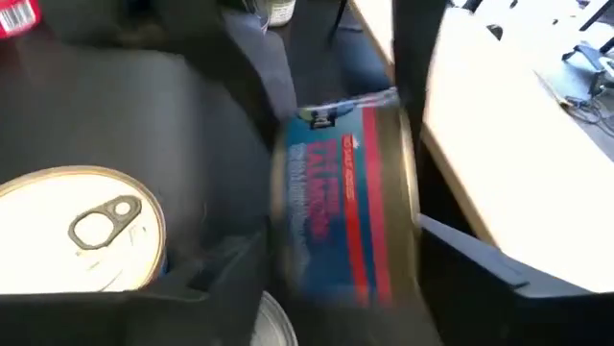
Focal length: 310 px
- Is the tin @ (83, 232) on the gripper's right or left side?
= left
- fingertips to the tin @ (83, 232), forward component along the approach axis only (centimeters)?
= 3.6
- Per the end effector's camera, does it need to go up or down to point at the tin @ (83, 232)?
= down
